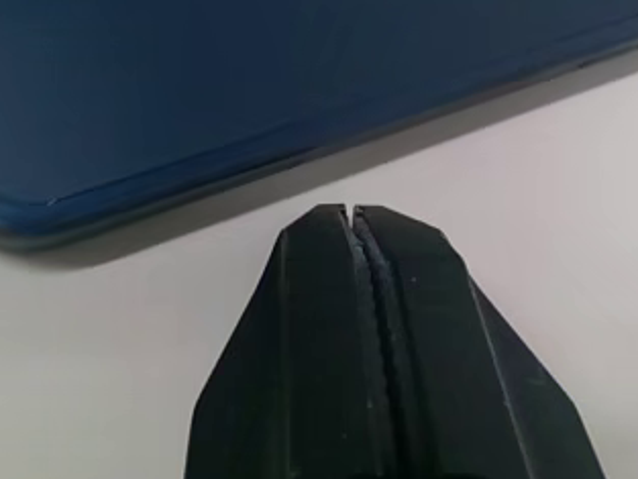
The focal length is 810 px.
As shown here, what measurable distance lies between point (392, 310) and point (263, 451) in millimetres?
18

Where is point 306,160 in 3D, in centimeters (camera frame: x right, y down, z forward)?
(-0.2, -1.2, 12.0)

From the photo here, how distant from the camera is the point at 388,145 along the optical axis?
0.420 feet

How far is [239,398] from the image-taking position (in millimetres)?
66

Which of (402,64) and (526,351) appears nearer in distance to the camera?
(526,351)

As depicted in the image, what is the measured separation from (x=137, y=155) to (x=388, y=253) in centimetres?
4.5

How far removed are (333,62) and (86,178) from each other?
41mm

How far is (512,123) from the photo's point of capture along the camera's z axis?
139mm

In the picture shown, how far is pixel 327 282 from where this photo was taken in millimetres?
75

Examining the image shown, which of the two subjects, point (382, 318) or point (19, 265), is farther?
point (19, 265)

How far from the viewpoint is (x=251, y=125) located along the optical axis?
11.3 centimetres

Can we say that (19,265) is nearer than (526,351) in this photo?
No

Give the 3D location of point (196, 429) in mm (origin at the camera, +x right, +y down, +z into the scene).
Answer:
(-10, 15, 66)

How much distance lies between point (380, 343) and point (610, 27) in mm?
98

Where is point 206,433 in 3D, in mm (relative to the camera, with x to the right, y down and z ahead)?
(-9, 15, 65)

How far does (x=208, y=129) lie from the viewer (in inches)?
4.35

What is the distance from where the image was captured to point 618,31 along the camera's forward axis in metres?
0.14

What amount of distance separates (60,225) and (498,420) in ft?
0.21

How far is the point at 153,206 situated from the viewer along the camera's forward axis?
10.8cm

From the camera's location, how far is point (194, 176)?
0.357 feet
